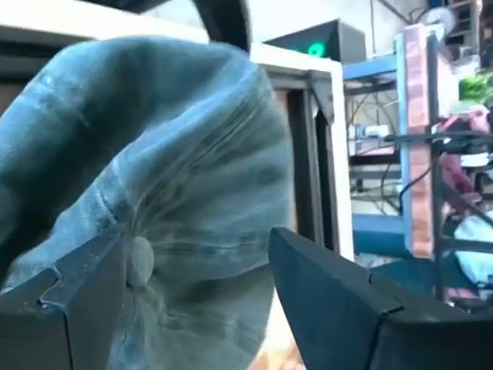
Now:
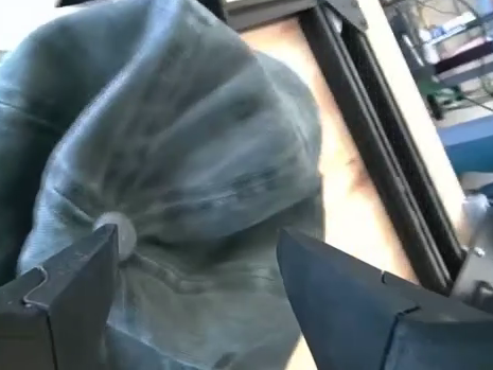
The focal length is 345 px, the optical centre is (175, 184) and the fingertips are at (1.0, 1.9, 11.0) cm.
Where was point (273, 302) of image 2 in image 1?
[234, 351]
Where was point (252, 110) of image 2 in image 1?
[273, 179]
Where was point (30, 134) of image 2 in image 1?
[73, 132]
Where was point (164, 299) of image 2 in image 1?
[153, 329]
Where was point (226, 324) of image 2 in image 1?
[196, 364]
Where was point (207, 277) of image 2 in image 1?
[186, 315]
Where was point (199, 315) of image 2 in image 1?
[176, 351]
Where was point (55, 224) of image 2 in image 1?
[91, 235]
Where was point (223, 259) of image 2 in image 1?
[203, 301]
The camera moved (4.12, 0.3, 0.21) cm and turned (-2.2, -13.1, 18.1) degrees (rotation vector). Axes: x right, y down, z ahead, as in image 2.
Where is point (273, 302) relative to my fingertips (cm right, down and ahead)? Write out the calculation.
In image 1: (234, 351)
Lens distortion: small
Without the rotation = (234, 351) rotated by (2.2, 13.1, -18.1) degrees = (369, 308)
Parallax in x = 369 - 273 = 96 px
Pixels from centre = 369 - 175 = 194 px
Depth = (focal length × move right - pixels from centre × move ahead) / parallax = (345 × 4.12 - 194 × 0.21) / 96 = (1421.4 - 40.74) / 96 = 1380.66 / 96 = 14.4 cm
Right of the camera = (x - centre x) × depth / focal length = (273 - 175) × 14.4 / 345 = 4.1 cm
Down from the camera = (y - centre y) × depth / focal length = (302 - 184) × 14.4 / 345 = 4.9 cm
From the fingertips = (right, down, depth) - fingertips = (4.1, 4.9, 14.4) - (1.0, 1.9, 11.0) = (3.1, 3.0, 3.4) cm
Between the fingers? no
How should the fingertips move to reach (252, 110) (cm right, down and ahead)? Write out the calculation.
In image 1: (273, 179)
Lens distortion: small
Without the rotation = (273, 179) rotated by (2.2, 13.1, -18.1) degrees = (355, 118)
Parallax in x = 355 - 252 = 103 px
Pixels from centre = 355 - 175 = 180 px
Depth = (focal length × move right - pixels from centre × move ahead) / parallax = (345 × 4.12 - 180 × 0.21) / 103 = (1421.4 - 37.8) / 103 = 1383.6 / 103 = 13.4 cm
Right of the camera = (x - centre x) × depth / focal length = (252 - 175) × 13.4 / 345 = 3.0 cm
Down from the camera = (y - centre y) × depth / focal length = (110 - 184) × 13.4 / 345 = -2.9 cm
From the fingertips = (right, down, depth) - fingertips = (3.0, -2.9, 13.4) - (1.0, 1.9, 11.0) = (2.0, -4.8, 2.4) cm
Between the fingers? no
